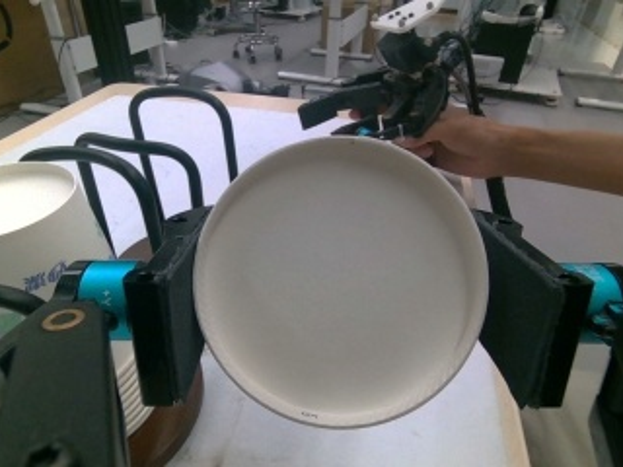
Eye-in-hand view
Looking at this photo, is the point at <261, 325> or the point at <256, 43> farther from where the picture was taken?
Out of the point at <261, 325> and the point at <256, 43>, the one further from the camera is the point at <256, 43>.

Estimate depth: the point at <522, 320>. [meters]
Along the camera's viewing axis, the point at <522, 320> is 0.078 m out.

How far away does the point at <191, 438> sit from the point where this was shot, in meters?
From the viewpoint of this photo, the point at <191, 438> is 0.215 m away.

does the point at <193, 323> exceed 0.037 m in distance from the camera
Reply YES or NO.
YES.

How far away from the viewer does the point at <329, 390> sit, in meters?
The camera is separated from the point at <329, 390> by 0.079 m.

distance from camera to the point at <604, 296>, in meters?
The point at <604, 296> lies at roughly 0.077 m from the camera.

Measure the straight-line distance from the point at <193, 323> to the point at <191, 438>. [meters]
The distance from the point at <193, 323> to the point at <191, 438> is 0.161 m.

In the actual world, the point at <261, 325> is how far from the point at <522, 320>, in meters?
The vector from the point at <261, 325> to the point at <522, 320> has a length of 0.048 m.

